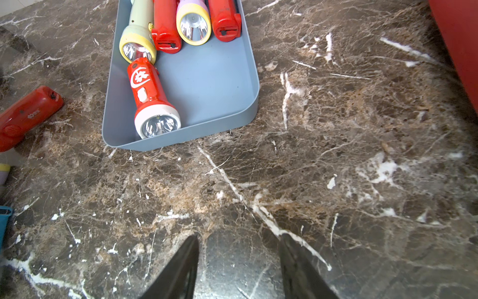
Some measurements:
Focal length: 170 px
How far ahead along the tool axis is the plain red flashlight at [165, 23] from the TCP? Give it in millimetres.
About 212 mm.
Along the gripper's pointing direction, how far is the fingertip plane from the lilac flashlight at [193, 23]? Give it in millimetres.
About 205 mm.
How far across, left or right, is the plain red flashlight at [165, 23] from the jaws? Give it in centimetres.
It's 10.1 cm to the left.
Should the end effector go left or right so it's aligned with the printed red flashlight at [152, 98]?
left
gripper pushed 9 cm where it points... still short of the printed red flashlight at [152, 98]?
Yes.
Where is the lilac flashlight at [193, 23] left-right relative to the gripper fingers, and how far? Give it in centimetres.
Roughly 6.2 cm to the left for the lilac flashlight at [193, 23].
